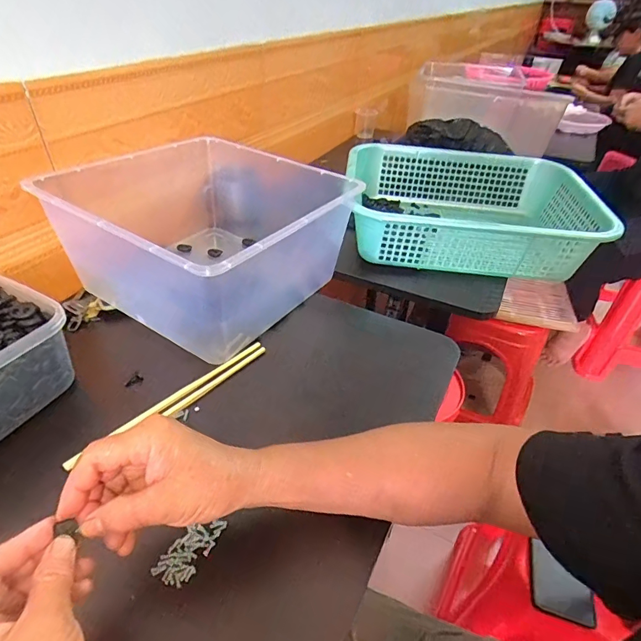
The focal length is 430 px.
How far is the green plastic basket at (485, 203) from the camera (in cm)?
69.2
